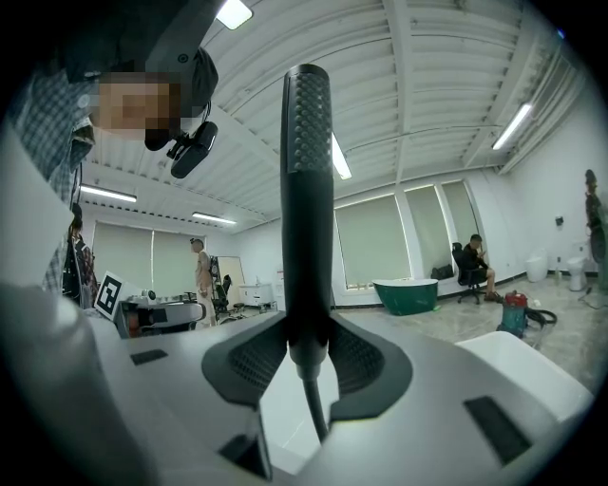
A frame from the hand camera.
distance camera the spot at (268, 220)
Measure in centimetres. Roughly is fine. Answer: 461 cm
please estimate depth for the spot at (339, 248)
Measure in centimetres. Roughly is fine. Answer: 381 cm
the camera and the spot at (363, 138) less than 400 cm apart? Answer: yes
The spot at (352, 287): more than 690 cm from the lens or not? Answer: no
Which of these is closer to the viewer: the spot at (257, 266) or the spot at (430, 303)? Answer: the spot at (430, 303)
